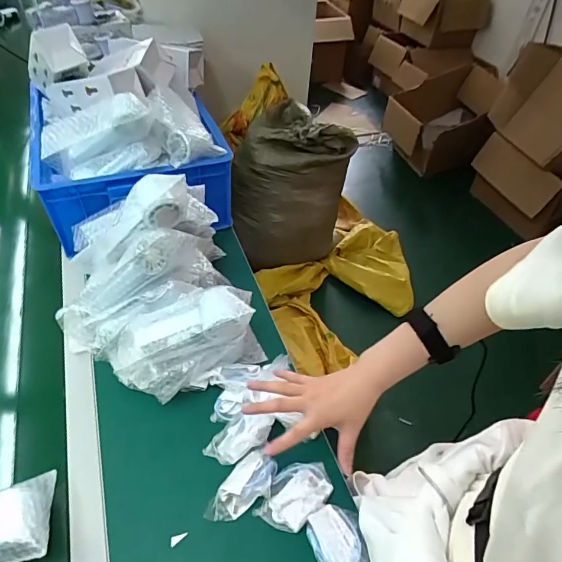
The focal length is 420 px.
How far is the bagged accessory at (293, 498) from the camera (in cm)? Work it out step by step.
Endpoints: (321, 462), (278, 529)
True span ≈ 10.0 cm
Apparent span = √((321 − 278)² + (529 − 462)²) = 80 px
Distance from the camera = focal length × true span / apparent span = 420 × 10.0 / 80 = 52.5 cm
